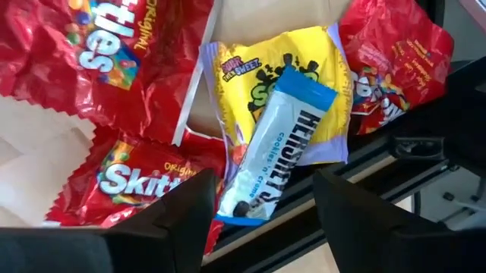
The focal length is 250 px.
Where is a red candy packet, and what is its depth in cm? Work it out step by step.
Position in the image: (399, 48)
Opposite edges: (351, 68), (452, 52)
Size in pixels = √((452 - 351)² + (68 - 52)²) = 102 px
Real size ≈ 5.5 cm
Depth = focal length · real size / size in pixels = 250 · 5.5 / 102 = 13.5 cm
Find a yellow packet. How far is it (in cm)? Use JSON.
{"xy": [244, 68], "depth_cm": 12.1}
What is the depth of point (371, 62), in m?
0.13
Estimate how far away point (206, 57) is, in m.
0.12
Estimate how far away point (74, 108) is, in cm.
10.6
